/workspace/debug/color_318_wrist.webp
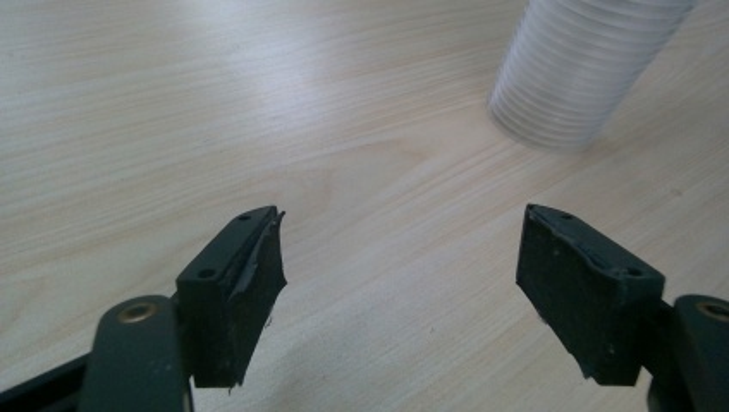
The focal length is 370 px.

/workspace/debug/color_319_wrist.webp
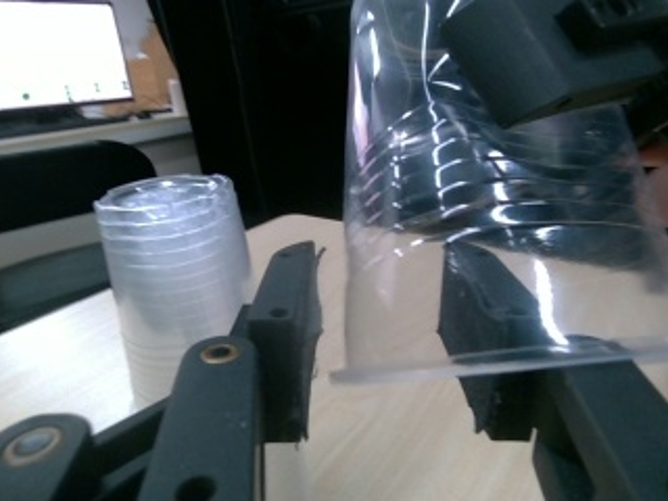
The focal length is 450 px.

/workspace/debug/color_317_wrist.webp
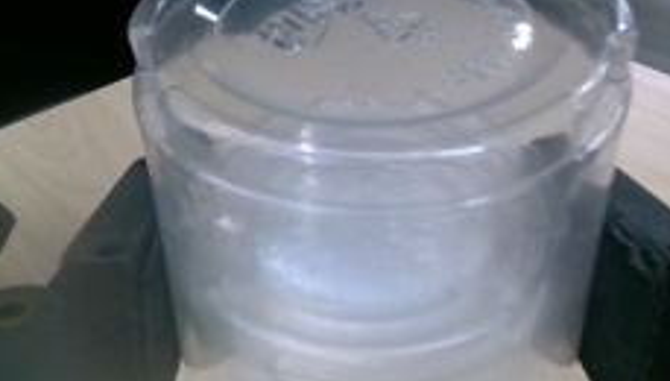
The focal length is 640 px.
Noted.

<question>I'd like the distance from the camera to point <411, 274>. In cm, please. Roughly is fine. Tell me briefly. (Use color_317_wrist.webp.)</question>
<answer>Somewhere near 7 centimeters.</answer>
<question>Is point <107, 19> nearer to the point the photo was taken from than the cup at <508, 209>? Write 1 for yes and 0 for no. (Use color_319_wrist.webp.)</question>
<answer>0</answer>
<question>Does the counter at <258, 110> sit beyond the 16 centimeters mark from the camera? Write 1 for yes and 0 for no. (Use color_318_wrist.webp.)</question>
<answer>1</answer>
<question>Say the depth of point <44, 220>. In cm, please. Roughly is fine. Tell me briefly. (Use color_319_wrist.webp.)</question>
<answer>Approximately 96 centimeters.</answer>
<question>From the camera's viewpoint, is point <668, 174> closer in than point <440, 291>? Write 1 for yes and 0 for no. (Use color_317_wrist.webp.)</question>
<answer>0</answer>
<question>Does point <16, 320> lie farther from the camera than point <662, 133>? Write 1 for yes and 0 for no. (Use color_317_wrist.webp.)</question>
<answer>0</answer>
